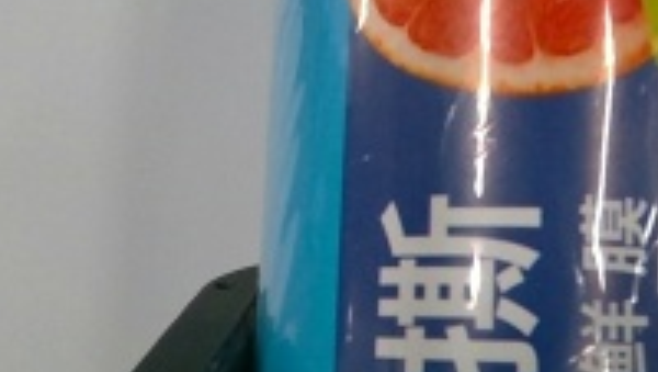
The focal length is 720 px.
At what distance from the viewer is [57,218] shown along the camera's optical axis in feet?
0.659

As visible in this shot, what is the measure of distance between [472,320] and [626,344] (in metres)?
0.014

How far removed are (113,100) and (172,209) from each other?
3.7 cm

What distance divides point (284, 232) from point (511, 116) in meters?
0.026

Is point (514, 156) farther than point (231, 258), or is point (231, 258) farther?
point (231, 258)

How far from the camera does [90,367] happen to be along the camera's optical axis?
18.5cm

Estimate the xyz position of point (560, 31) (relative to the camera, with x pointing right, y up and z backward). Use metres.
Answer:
(0.022, 0.014, -0.066)

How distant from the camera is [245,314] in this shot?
0.278ft

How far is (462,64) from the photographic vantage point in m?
0.067

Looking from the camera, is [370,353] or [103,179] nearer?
[370,353]

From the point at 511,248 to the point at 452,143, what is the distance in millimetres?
11

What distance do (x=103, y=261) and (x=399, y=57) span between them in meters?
0.144

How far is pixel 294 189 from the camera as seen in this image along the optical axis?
7.4cm

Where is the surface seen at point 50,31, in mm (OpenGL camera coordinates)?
(-78, 43, -222)

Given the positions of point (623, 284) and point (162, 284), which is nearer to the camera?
point (623, 284)

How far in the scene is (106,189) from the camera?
201 millimetres

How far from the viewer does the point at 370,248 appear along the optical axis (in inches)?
2.66

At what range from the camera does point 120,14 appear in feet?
0.719

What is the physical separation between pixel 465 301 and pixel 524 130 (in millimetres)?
17

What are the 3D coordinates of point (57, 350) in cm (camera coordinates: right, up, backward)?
(-6.8, -4.2, -18.8)

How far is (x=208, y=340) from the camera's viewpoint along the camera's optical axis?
0.078 meters
